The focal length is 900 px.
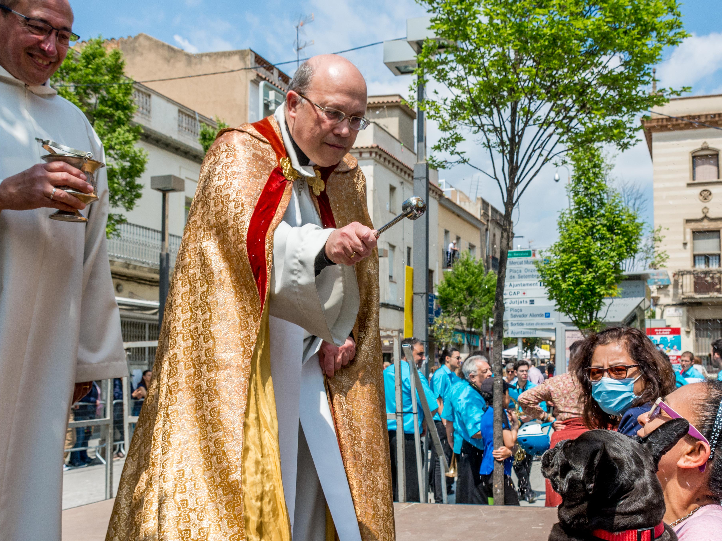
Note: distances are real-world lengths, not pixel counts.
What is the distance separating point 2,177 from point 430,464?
23.2 feet

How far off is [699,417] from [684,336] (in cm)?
4159

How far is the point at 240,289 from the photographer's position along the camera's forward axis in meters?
2.76

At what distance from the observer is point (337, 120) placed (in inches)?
115

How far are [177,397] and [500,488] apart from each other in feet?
22.5

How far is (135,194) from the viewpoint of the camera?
18696mm

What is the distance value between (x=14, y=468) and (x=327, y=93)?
4.82 ft

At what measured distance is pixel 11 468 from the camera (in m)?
2.56

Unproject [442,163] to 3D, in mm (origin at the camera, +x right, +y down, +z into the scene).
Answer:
(1034, -1358, 11497)

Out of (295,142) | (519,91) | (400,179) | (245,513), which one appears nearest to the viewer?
(245,513)

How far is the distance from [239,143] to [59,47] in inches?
23.9

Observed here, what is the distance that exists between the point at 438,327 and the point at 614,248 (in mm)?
14667

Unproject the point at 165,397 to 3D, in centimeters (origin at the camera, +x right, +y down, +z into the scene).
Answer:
(-59, 38, 271)

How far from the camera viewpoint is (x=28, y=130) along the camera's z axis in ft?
9.20

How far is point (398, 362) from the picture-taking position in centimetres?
825

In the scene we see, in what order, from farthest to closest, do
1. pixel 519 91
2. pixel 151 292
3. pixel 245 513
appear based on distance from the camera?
pixel 151 292 > pixel 519 91 > pixel 245 513

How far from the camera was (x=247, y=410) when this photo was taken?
8.64 feet

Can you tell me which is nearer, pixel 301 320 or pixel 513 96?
pixel 301 320

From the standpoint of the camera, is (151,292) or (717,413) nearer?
(717,413)

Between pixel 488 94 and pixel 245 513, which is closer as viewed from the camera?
pixel 245 513

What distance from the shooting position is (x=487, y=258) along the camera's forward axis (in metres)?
51.0

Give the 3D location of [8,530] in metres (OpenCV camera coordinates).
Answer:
(-0.99, 0.73, 2.54)

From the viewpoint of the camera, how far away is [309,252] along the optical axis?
2.74m
